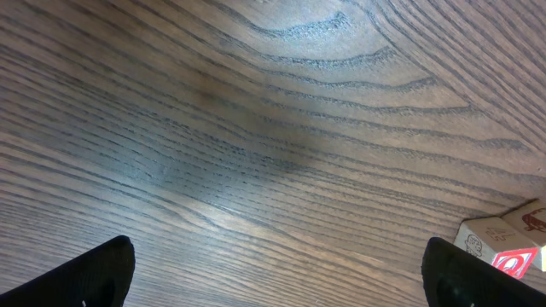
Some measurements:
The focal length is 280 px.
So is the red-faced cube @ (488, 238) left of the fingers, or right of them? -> right
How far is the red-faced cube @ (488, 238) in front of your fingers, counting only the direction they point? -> roughly 69 mm
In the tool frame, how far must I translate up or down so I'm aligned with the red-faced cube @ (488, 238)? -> down: 59 mm
